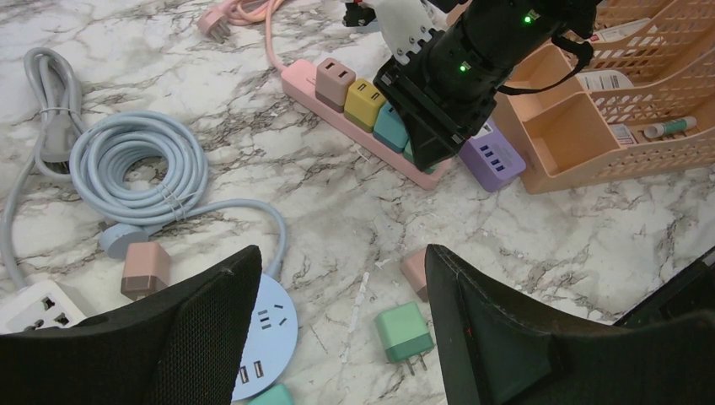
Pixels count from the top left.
### If I stand where the camera is, which way do I move my hand to go from the pink power strip at (x=298, y=75) to the purple power strip at (x=495, y=164), left or right?
Right

### From the camera's view, can you rule out the pink power strip at (x=298, y=75) being to the right of the purple power strip at (x=495, y=164)?
Yes

### If the picture were flipped upside down, would the purple power strip at (x=495, y=164) be below the pink power strip at (x=298, y=75)?
No

